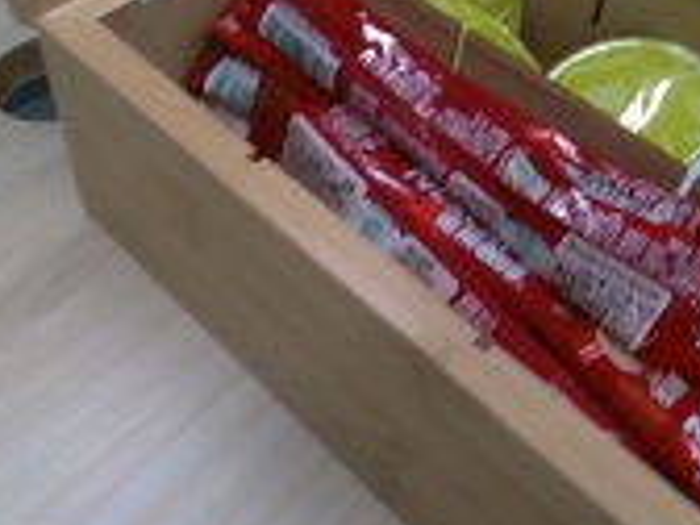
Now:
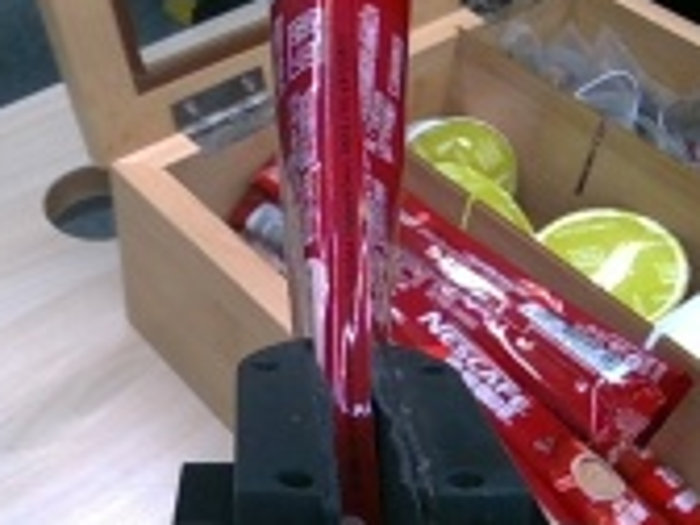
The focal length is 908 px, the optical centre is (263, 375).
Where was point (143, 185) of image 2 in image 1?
[76, 43]
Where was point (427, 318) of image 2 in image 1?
[413, 175]
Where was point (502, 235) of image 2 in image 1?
[505, 75]
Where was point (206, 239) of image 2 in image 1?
[151, 103]
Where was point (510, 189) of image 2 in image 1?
[513, 25]
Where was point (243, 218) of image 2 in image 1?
[201, 79]
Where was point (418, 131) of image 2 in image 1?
out of view
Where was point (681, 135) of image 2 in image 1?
out of view
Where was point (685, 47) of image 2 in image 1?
out of view
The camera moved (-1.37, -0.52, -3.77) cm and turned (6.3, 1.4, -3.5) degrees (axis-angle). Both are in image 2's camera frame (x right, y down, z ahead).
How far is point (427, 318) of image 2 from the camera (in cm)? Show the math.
In image 1: (413, 175)
Lens distortion: small
Without the rotation = (413, 175) rotated by (-6.3, -1.4, 3.5) degrees = (397, 287)
Shift in y = 287 - 318 = -31 px
Pixels from centre = 287 - 375 = -88 px
Depth = (focal length * move down - pixels from centre * move ahead) / shift = (908 * (-0.52) - (-88) * (-3.77)) / (-31) = (-472.16 - 331.76) / (-31) = -803.92 / (-31) = 25.9 cm
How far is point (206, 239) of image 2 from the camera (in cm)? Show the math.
In image 1: (151, 103)
Lens distortion: small
Without the rotation = (151, 103) rotated by (-6.3, -1.4, 3.5) degrees = (145, 201)
Shift in x = 145 - 206 = -61 px
Pixels from centre = 145 - 263 = -118 px
Depth = (focal length * move right - pixels from centre * move ahead) / shift = (908 * (-1.37) - (-118) * (-3.77)) / (-61) = (-1243.96 - 444.86) / (-61) = -1688.82 / (-61) = 27.7 cm
